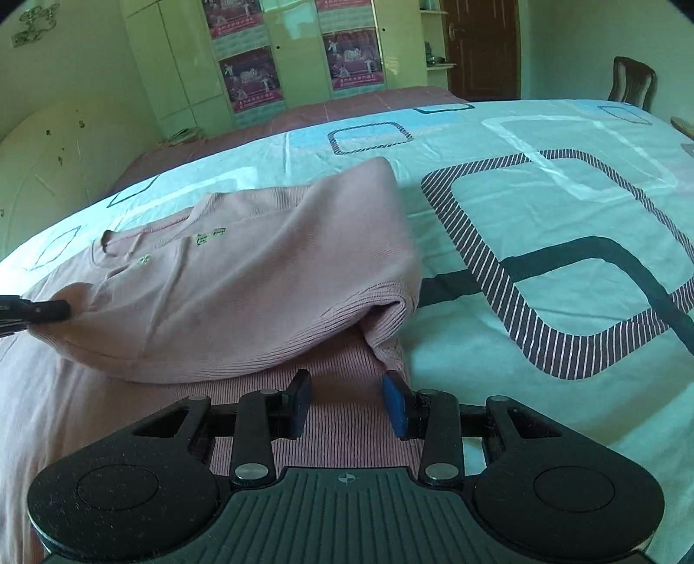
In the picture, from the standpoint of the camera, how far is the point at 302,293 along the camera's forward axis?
0.167m

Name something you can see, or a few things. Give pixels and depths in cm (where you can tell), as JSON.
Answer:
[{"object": "wooden chair", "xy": [631, 82]}, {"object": "brown door", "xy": [482, 48], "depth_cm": 206.3}, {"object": "bedsheet", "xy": [543, 208], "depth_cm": 24.1}, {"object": "sweater", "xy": [243, 278], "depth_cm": 17.6}]

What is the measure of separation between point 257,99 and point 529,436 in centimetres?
246.5

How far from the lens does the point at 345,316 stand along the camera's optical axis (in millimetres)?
144

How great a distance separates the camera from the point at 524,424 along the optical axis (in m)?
0.074

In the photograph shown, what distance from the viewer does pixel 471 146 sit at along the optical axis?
339 millimetres

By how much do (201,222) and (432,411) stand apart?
0.983 ft

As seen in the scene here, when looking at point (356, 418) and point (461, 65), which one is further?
point (461, 65)

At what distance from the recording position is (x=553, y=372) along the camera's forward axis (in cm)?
14.6

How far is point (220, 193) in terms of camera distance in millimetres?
330

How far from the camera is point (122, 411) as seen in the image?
16.2 cm

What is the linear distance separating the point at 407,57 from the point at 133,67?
1.986m

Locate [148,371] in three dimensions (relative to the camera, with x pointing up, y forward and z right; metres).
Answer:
(-0.041, 0.157, -0.114)

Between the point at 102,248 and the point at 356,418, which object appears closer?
the point at 356,418

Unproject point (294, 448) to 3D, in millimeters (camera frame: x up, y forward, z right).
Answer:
(-69, 139, -25)

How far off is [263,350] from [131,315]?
101 mm

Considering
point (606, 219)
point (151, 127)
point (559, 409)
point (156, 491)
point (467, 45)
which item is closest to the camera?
point (156, 491)

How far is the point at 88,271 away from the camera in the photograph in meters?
0.294
